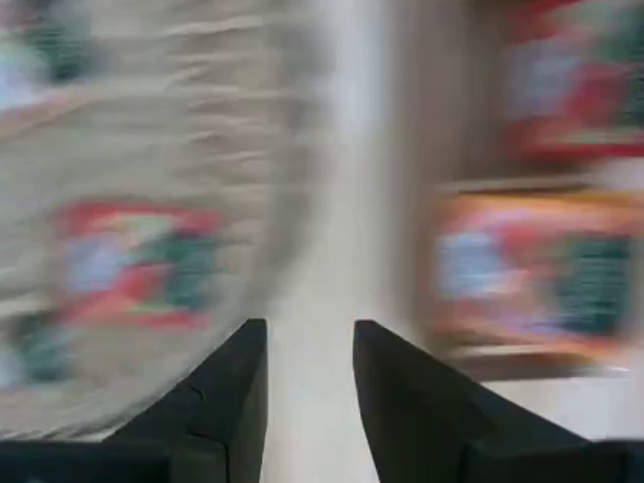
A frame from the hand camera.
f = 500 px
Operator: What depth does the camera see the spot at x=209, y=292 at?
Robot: 10.0 in.
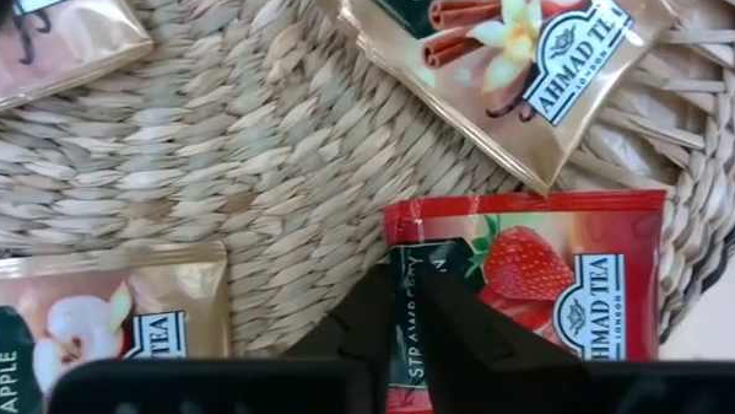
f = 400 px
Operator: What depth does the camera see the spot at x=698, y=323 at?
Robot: 4.4 in.
